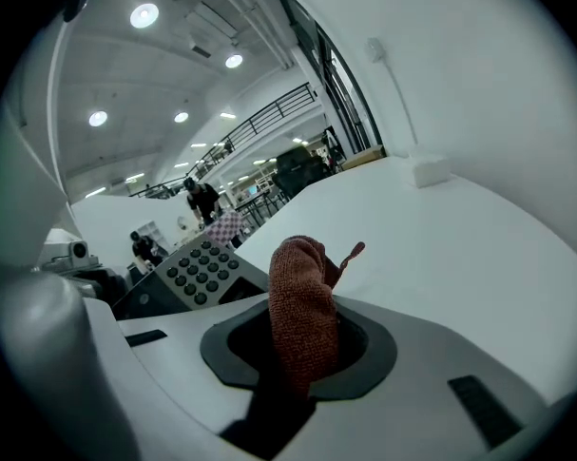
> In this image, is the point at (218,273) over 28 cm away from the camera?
No
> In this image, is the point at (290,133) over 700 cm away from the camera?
No
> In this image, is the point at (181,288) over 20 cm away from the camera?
No
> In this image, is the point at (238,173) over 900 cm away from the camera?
No
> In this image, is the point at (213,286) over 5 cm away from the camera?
Yes
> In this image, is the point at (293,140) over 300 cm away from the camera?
Yes
